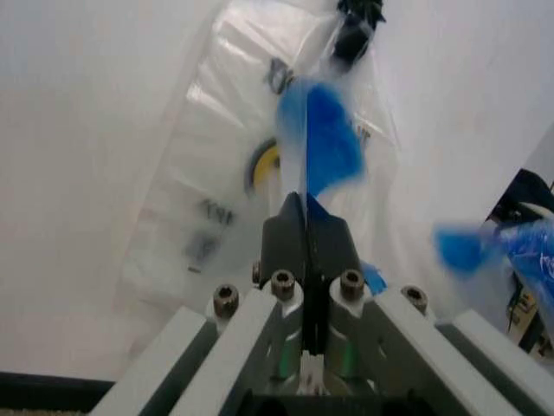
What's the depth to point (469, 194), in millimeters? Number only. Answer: 579
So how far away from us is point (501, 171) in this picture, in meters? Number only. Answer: 0.586
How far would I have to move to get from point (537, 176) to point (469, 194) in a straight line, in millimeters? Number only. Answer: 759
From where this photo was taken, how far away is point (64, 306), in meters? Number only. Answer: 0.382
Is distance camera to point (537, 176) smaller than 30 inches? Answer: No.
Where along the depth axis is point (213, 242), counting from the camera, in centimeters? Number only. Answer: 37.5
